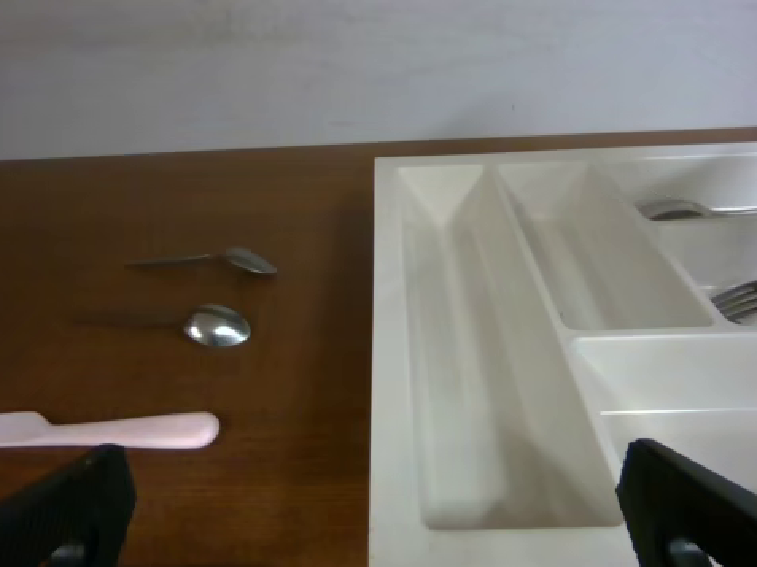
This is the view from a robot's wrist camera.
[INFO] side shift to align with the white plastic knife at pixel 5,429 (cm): left: 20
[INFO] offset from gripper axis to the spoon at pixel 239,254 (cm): left: 11, then down: 8
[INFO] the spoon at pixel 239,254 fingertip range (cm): 32
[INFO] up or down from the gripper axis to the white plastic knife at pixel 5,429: down
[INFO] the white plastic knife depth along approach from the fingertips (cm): 15
